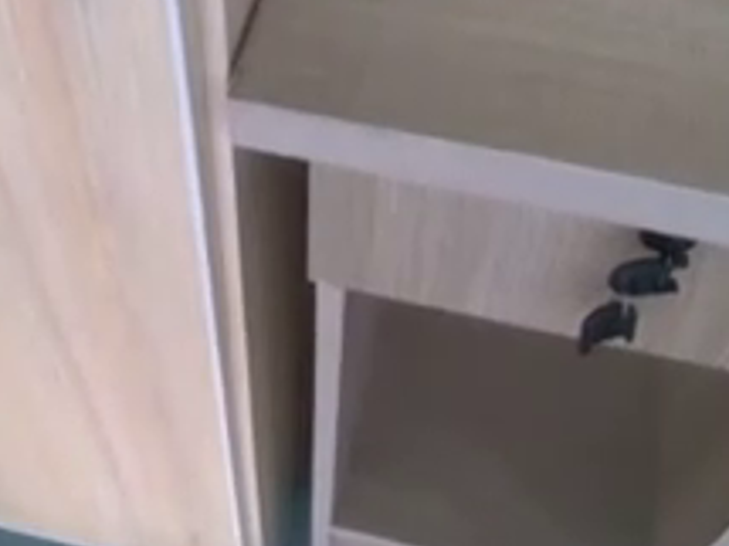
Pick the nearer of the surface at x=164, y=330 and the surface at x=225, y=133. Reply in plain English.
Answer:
When the surface at x=164, y=330 and the surface at x=225, y=133 are compared by distance to the camera, the closer is the surface at x=225, y=133.
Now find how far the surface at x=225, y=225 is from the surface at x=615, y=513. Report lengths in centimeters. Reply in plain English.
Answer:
Between the surface at x=615, y=513 and the surface at x=225, y=225, the distance is 56 cm.
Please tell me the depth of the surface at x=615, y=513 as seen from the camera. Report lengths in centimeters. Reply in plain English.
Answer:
In camera coordinates, the surface at x=615, y=513 has a depth of 92 cm.
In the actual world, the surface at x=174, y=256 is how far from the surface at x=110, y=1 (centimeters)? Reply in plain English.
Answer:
The estimated distance from the surface at x=110, y=1 to the surface at x=174, y=256 is 15 cm.
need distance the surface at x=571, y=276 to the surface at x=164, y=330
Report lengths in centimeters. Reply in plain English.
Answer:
Going straight from the surface at x=571, y=276 to the surface at x=164, y=330 covers 20 cm.
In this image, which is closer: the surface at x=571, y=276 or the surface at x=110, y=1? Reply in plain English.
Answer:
Comparing the surface at x=571, y=276 with the surface at x=110, y=1, the nearer to the camera is the surface at x=110, y=1.
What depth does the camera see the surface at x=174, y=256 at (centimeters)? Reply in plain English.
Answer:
The camera is separated from the surface at x=174, y=256 by 49 cm.
